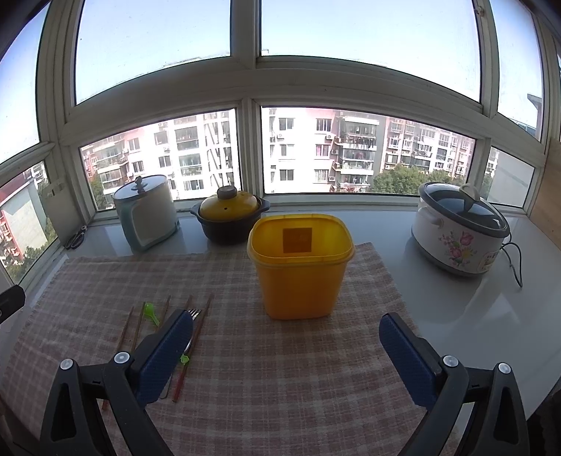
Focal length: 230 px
Q1. Give an estimate of the distance between the surface at (x=271, y=138) and the surface at (x=378, y=370). Use mm.
A1. About 632 mm.

Q2. Depth estimate for the surface at (x=284, y=204), please. Use mm.
A2. About 718 mm.

Q3. As seen in the photo, which lies farther from the camera: the surface at (x=469, y=195) or the surface at (x=271, y=138)?
A3. The surface at (x=271, y=138).

Q4. camera to the surface at (x=341, y=436) distance pls
Use mm.
A4. About 186 mm.

Q5. Tell me the distance between the surface at (x=410, y=312) and the surface at (x=284, y=204). Use mm.
A5. About 488 mm.

Q6. Please determine how far apart the surface at (x=443, y=279) and the surface at (x=469, y=195) are. Use mm.
A6. About 217 mm.

